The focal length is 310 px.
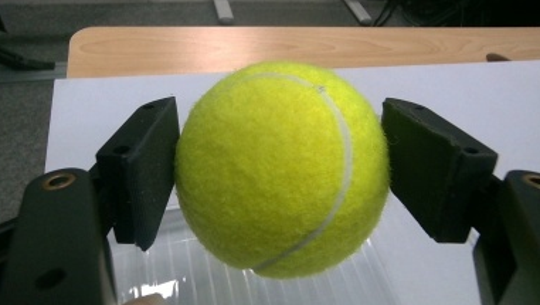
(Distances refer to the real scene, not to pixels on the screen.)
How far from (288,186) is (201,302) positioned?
133 mm

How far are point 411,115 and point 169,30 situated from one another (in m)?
0.325

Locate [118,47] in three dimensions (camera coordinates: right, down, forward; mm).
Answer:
(-159, -110, 314)

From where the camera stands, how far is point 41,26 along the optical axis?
1.234 metres

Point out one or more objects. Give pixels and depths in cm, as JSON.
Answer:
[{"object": "yellow tennis ball", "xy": [281, 168], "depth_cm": 6.6}]

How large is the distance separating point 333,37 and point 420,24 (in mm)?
1649

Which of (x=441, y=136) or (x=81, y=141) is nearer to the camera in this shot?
(x=441, y=136)

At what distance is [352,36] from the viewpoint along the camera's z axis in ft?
1.348

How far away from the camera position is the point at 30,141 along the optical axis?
93.2cm

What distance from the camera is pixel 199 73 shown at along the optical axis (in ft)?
1.028

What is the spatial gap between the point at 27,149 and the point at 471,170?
1.158 metres

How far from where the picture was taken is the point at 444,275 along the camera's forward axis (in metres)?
0.211

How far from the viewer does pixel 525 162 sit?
0.983 ft

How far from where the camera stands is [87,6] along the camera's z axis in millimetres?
1361

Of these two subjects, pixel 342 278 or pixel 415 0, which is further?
pixel 415 0

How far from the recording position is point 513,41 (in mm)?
501

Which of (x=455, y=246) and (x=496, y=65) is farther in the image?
(x=496, y=65)

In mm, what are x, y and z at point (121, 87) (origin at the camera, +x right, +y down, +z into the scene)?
(-128, -56, 258)
